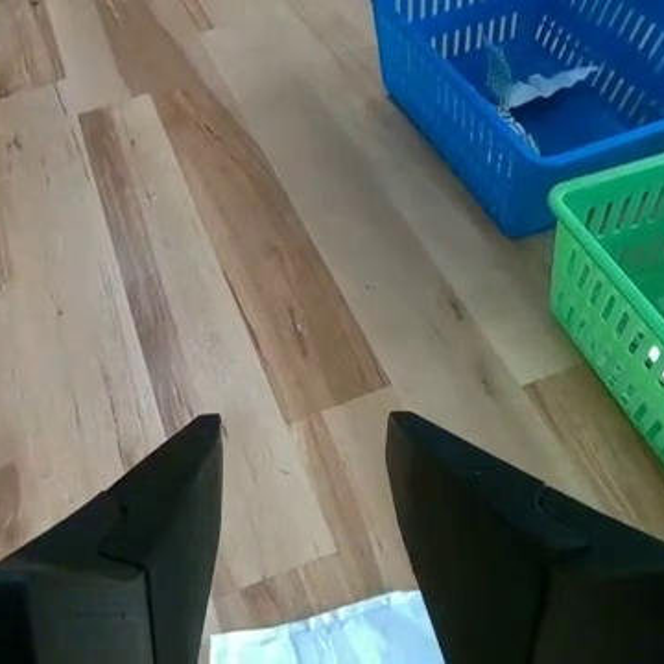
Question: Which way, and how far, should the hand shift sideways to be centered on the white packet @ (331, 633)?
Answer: right: 1.2 centimetres

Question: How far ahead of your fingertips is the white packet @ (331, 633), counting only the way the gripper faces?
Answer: 4.4 centimetres

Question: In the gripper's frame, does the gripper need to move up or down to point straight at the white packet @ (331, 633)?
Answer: down

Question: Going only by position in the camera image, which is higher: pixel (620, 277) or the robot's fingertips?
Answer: pixel (620, 277)

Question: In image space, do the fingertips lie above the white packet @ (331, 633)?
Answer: yes

